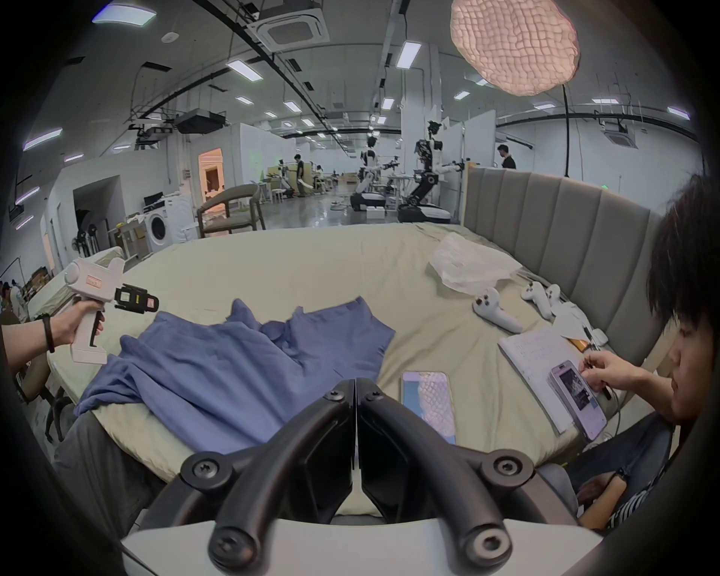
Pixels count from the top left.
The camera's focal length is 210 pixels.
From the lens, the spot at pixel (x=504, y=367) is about 0.30m away.
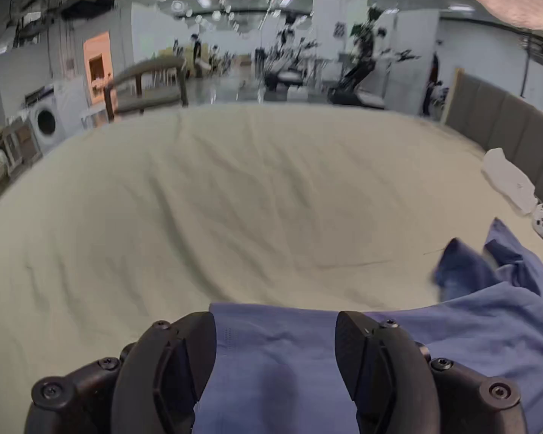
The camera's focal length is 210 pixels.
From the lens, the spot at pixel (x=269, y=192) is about 0.30m away.
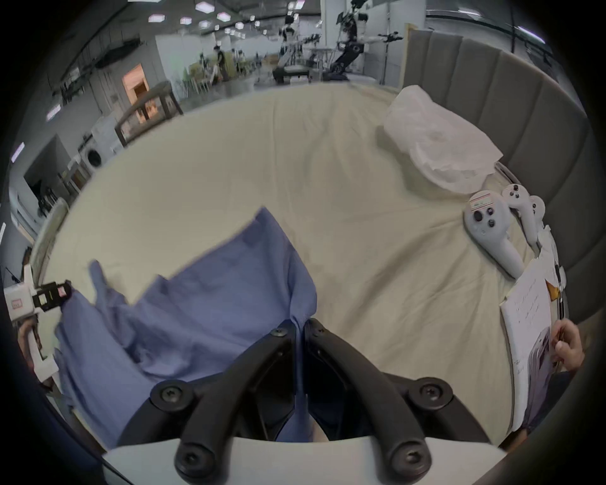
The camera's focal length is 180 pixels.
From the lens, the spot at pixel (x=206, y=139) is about 0.32m away.
